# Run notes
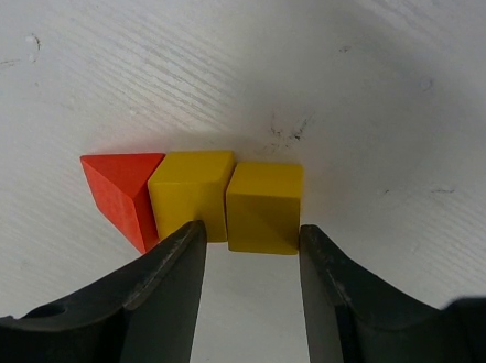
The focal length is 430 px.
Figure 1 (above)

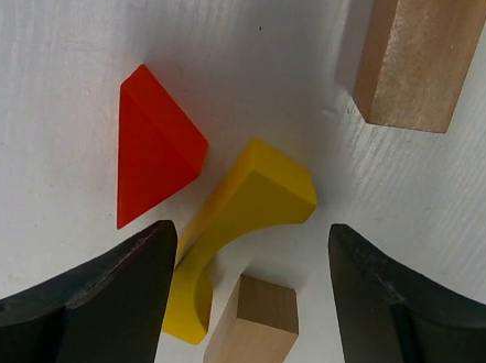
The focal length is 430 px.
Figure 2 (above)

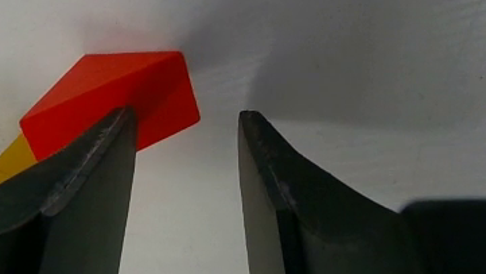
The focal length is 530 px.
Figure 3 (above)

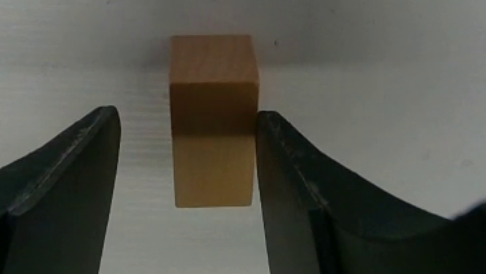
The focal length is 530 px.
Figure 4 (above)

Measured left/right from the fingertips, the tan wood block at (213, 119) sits 0.008 metres to the right.
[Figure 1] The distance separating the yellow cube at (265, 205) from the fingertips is 0.015 metres.
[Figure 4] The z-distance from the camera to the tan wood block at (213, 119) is 0.145 metres.
